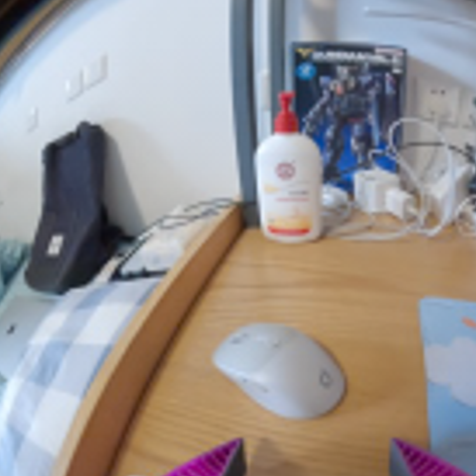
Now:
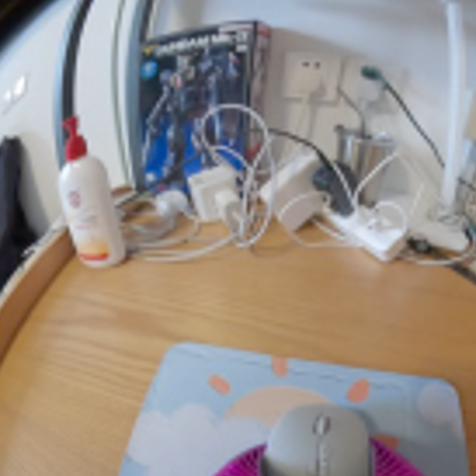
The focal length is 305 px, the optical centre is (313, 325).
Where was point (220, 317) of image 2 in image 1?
[441, 281]
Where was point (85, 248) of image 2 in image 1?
[281, 221]
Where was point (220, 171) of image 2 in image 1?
[379, 172]
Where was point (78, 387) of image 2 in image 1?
[340, 336]
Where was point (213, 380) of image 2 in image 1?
[464, 320]
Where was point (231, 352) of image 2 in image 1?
[464, 303]
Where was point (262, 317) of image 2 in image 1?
[469, 281]
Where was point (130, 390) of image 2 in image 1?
[402, 333]
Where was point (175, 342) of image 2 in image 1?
[418, 297]
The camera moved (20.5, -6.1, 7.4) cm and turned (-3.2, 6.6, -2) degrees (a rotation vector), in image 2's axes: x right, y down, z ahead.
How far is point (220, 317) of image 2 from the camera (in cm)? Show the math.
Match in image 1: (441, 281)
Lens distortion: too large to triangulate
Depth by eye ≈ 28.1 cm
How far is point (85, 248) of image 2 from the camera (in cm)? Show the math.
Match in image 1: (281, 221)
Lens distortion: too large to triangulate
Depth by eye ≈ 28.7 cm
